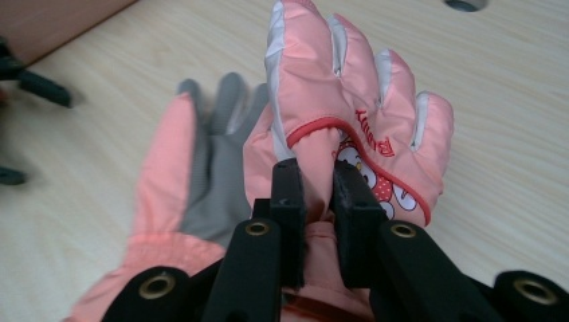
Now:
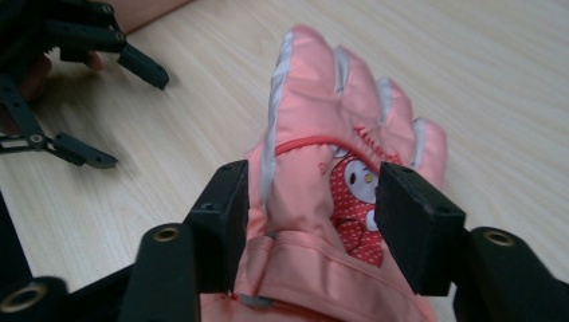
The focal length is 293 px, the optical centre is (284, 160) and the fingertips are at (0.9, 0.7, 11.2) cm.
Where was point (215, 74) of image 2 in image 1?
[119, 88]
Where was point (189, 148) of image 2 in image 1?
[98, 155]
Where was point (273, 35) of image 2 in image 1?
[170, 48]
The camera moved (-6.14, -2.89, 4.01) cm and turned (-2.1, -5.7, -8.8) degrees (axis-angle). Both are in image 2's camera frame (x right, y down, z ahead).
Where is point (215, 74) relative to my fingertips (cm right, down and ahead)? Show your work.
Match in image 1: (119, 88)
Lens distortion: small
Corrected for the turn = (119, 88) rotated by (2.1, 5.7, 8.8) degrees = (167, 59)
Shift in x = 167 − 215 = -48 px
Pixels from centre = 167 − 284 = -117 px
Depth = (focal length × move right − pixels from centre × move ahead) / shift = (293 × (-6.14) − (-117) × 4.01) / (-48) = (-1799.02 − (-469.17)) / (-48) = -1329.85 / (-48) = 27.7 cm
Right of the camera = (x − centre x) × depth / focal length = (215 − 284) × 27.7 / 293 = -6.5 cm
Down from the camera = (y − centre y) × depth / focal length = (74 − 160) × 27.7 / 293 = -8.1 cm
Offset = (right, down, depth) − fingertips = (-6.5, -8.1, 27.7) − (0.9, 0.7, 11.2) = (-7.4, -8.8, 16.5) cm
Would the fingertips close on that exact spot? no
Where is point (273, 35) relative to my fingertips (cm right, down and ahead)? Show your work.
Match in image 1: (170, 48)
Lens distortion: small
Corrected for the turn = (170, 48) rotated by (2.1, 5.7, 8.8) degrees = (220, 25)
Shift in x = 220 − 273 = -53 px
Pixels from centre = 220 − 284 = -64 px
Depth = (focal length × move right − pixels from centre × move ahead) / shift = (293 × (-6.14) − (-64) × 4.01) / (-53) = (-1799.02 − (-256.64)) / (-53) = -1542.38 / (-53) = 29.1 cm
Right of the camera = (x − centre x) × depth / focal length = (273 − 284) × 29.1 / 293 = -1.1 cm
Down from the camera = (y − centre y) × depth / focal length = (35 − 160) × 29.1 / 293 = -12.4 cm
Offset = (right, down, depth) − fingertips = (-1.1, -12.4, 29.1) − (0.9, 0.7, 11.2) = (-2.0, -13.1, 17.9) cm
Would the fingertips close on that exact spot? no
